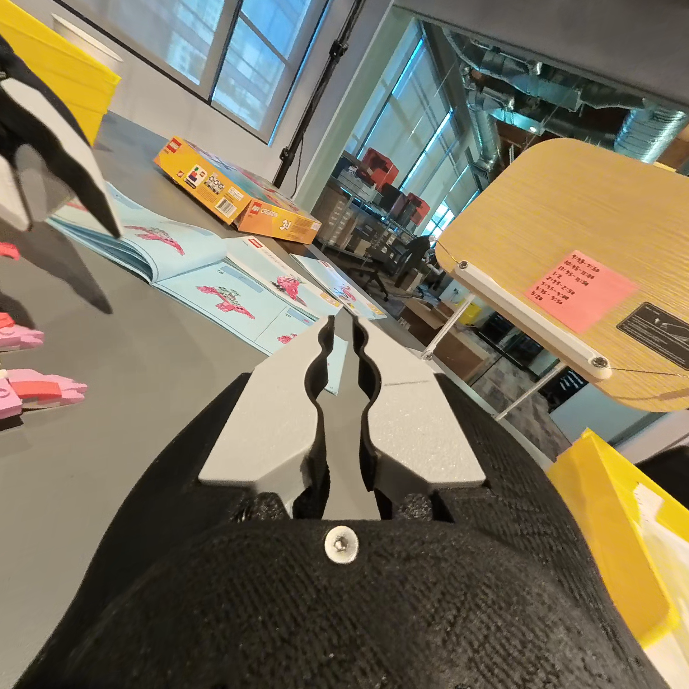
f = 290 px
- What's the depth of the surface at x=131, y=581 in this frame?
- 0.05 meters
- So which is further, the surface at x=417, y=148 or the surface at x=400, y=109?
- the surface at x=417, y=148
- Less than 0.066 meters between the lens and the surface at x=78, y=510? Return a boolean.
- false
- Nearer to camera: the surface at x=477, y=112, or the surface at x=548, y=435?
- the surface at x=548, y=435
